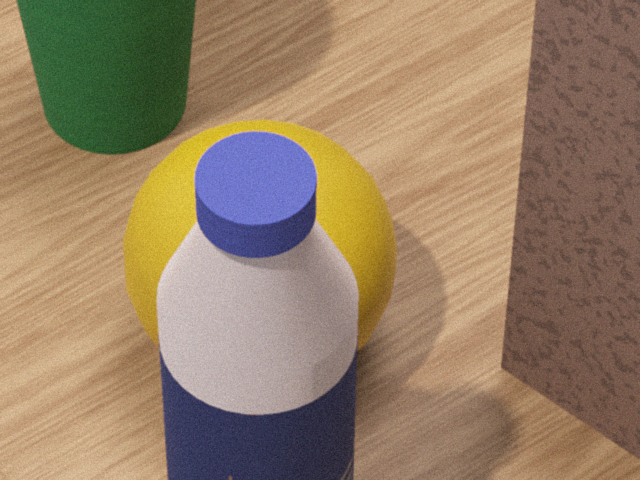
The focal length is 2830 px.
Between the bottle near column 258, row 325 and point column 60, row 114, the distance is 8 inches.
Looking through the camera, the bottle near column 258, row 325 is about 28 inches away.
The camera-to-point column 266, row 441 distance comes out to 29 inches.
